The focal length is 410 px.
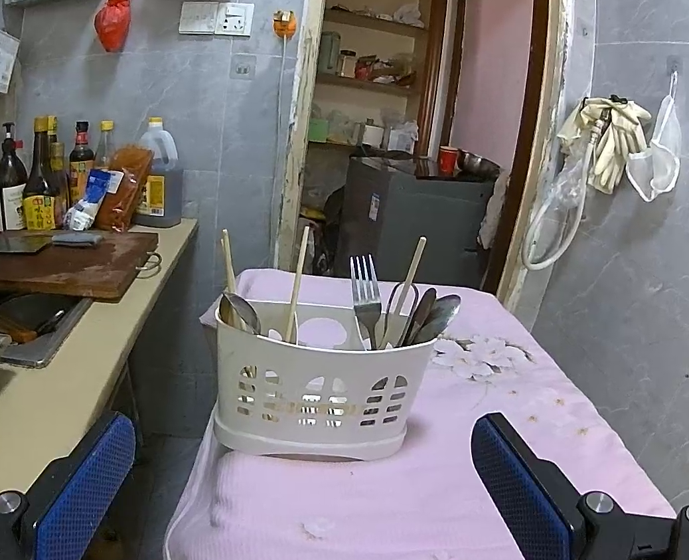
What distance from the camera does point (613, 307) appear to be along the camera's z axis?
91.9 centimetres

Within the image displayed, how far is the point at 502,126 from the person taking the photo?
155.6 cm

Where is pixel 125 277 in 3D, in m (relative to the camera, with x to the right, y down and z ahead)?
(-0.324, -0.007, 0.548)

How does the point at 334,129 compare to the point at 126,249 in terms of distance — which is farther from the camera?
the point at 334,129

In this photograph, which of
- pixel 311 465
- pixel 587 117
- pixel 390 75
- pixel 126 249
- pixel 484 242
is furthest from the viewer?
pixel 390 75

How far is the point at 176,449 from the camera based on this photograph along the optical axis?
1.16 metres

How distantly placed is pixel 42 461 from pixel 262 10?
3.149ft

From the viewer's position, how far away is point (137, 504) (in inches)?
36.45

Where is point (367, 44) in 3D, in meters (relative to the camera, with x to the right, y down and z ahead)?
(0.160, -1.348, 2.075)

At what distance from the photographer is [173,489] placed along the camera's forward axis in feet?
3.33

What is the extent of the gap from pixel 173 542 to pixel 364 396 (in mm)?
206

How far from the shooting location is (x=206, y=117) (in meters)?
0.87

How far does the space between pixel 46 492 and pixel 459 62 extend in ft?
7.56

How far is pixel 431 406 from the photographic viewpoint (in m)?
0.46

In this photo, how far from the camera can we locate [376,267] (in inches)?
59.14

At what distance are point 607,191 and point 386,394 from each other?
0.95 metres

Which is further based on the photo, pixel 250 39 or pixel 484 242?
pixel 484 242

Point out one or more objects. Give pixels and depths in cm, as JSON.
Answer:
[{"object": "doorway", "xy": [415, 101], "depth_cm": 220.3}, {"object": "white slotted utensil caddy", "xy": [320, 377], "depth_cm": 31.3}, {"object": "table", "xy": [376, 554], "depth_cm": 25.7}, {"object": "fork", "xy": [364, 295], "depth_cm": 37.5}, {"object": "cutting board", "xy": [58, 267], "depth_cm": 53.6}, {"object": "counter", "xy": [58, 388], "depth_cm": 34.1}]
